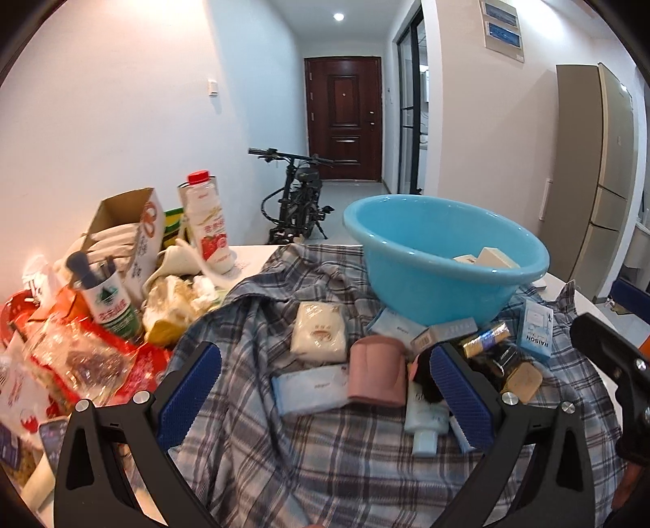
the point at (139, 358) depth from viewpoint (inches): 8.7
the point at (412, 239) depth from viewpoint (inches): 17.4
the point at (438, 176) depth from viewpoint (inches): 52.2
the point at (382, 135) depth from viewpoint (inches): 133.2
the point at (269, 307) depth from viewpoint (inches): 13.7
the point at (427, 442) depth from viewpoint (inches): 6.6
